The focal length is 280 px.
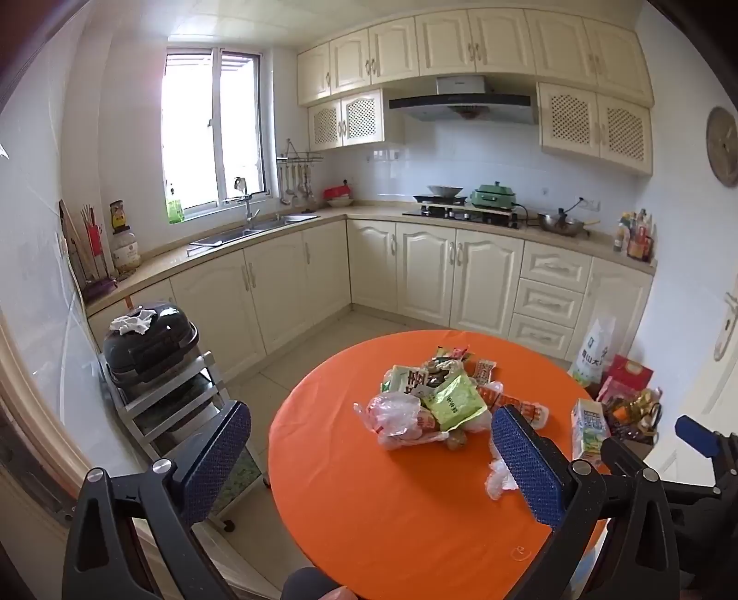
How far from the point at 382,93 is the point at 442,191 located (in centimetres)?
86.0

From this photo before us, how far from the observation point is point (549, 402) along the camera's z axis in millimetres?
457

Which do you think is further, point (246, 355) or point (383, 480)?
point (246, 355)

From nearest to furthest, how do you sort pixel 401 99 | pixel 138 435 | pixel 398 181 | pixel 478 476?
1. pixel 478 476
2. pixel 138 435
3. pixel 401 99
4. pixel 398 181

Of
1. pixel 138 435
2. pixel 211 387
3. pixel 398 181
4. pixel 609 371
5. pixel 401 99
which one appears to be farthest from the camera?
pixel 398 181

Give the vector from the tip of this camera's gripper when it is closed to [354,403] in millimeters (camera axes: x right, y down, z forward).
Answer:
(-32, 98, 356)

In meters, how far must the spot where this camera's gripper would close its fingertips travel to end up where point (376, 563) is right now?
0.265

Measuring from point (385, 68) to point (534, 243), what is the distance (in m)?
1.479

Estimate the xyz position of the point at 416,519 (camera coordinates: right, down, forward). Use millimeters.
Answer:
(53, 239, 303)

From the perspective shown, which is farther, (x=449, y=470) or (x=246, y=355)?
(x=246, y=355)

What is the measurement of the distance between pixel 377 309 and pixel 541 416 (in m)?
1.735

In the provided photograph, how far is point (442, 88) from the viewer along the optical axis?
4.503ft

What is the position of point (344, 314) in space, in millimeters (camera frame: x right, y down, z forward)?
(-214, -69, 2199)

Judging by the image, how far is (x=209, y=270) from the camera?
1.217 meters

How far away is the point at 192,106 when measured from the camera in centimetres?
125.8

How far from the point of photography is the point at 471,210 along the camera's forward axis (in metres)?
1.583

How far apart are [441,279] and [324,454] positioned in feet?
4.976

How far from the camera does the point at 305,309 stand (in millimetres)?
1814

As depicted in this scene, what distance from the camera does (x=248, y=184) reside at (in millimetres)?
1868

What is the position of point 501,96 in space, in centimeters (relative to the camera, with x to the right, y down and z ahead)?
(69.4, -123.5, 115.4)

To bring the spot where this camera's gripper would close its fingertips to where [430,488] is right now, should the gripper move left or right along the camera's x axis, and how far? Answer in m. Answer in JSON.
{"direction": "right", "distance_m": 0.074}

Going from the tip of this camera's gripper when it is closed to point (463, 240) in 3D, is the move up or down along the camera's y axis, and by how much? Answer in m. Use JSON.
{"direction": "up", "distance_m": 0.499}

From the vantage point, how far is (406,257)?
71.66 inches

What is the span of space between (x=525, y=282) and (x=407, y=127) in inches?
56.38

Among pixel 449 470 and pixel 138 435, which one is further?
pixel 138 435

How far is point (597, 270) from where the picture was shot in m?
1.230

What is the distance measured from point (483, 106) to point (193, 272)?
176.0cm
